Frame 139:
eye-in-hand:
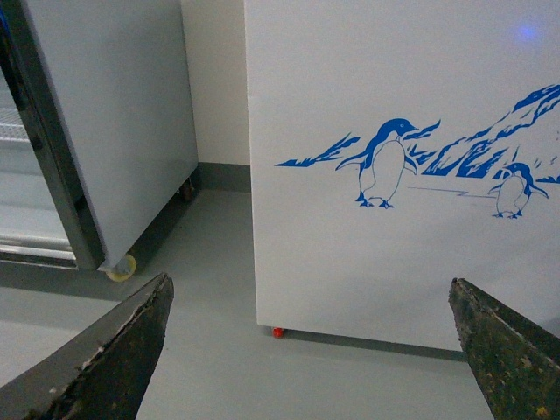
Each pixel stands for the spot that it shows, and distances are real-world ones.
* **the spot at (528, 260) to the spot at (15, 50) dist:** 76.8cm.
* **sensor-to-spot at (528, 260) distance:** 47.7cm.
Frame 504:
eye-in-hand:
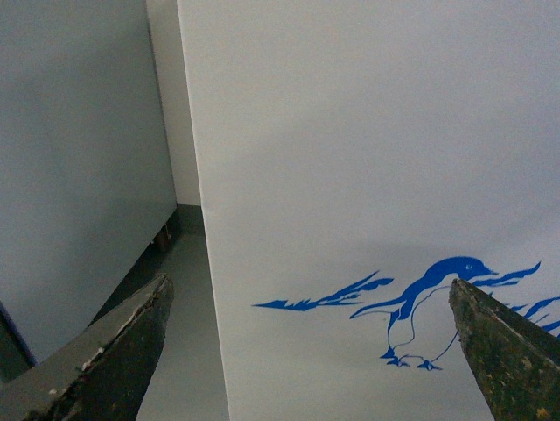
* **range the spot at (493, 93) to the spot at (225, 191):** 17.8cm.
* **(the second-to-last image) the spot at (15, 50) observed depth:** 48.2cm.
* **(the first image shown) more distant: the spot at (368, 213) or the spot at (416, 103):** The spot at (368, 213).
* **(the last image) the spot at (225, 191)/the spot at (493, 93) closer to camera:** The spot at (493, 93).
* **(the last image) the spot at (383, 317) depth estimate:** 29.1cm.
